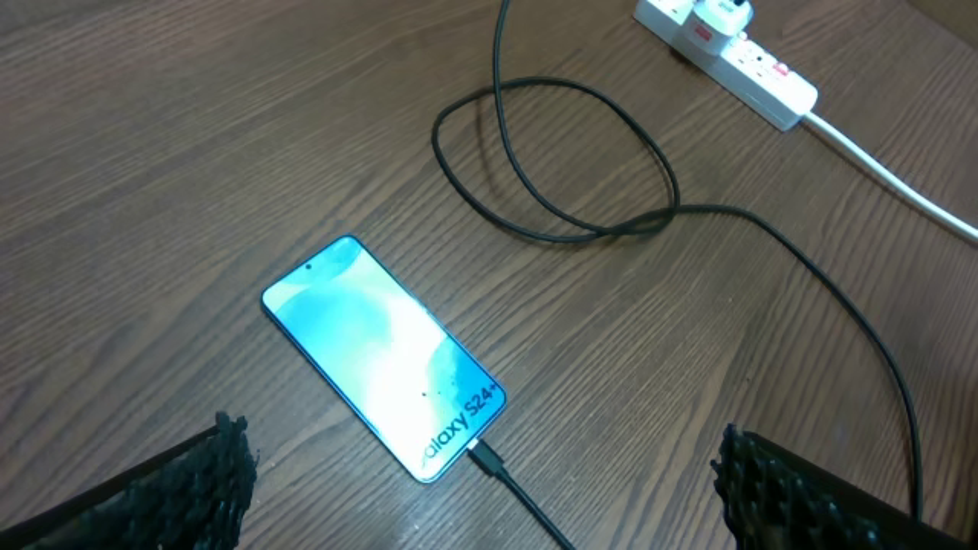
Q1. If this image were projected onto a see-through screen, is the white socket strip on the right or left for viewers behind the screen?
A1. Left.

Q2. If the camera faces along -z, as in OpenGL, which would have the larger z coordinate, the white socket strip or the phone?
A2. The phone.

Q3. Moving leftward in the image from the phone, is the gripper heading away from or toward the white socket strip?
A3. Away from.

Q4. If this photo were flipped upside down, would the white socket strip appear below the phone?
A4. Yes.

